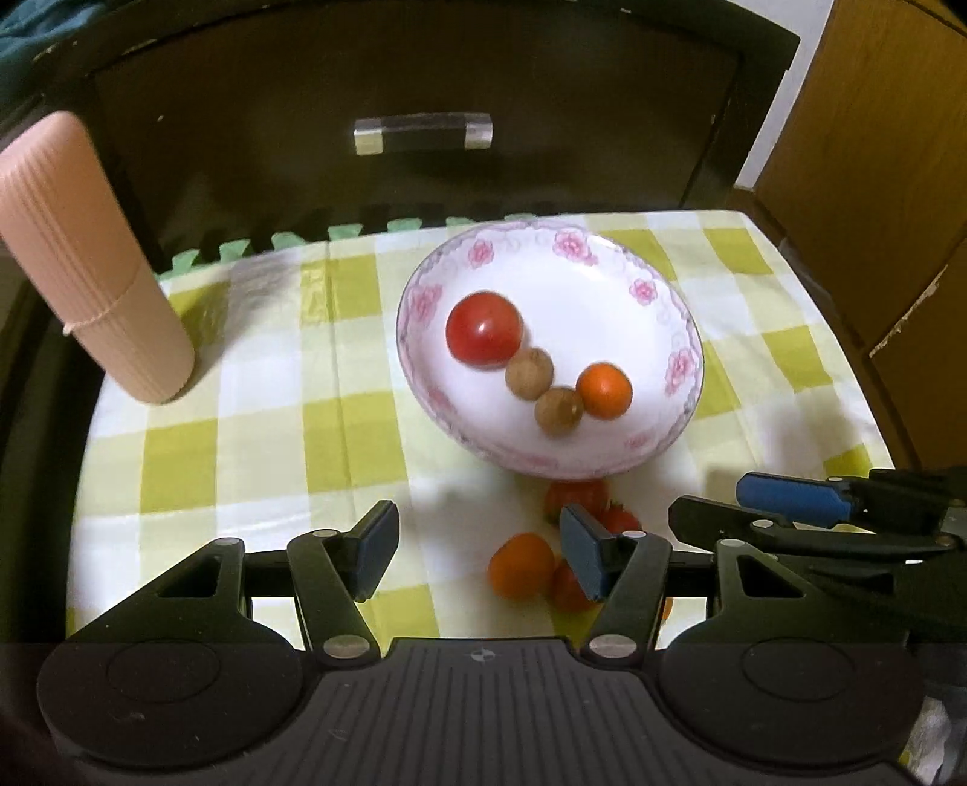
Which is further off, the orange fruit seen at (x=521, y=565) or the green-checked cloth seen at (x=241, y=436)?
the green-checked cloth

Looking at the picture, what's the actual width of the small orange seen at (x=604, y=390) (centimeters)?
around 2.8 cm

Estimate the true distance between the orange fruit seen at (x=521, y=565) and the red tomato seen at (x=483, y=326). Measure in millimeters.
around 122 mm

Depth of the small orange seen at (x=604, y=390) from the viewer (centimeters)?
around 23.3 cm

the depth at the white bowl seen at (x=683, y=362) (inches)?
around 10.0 in

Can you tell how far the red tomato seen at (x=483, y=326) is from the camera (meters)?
around 0.235 m

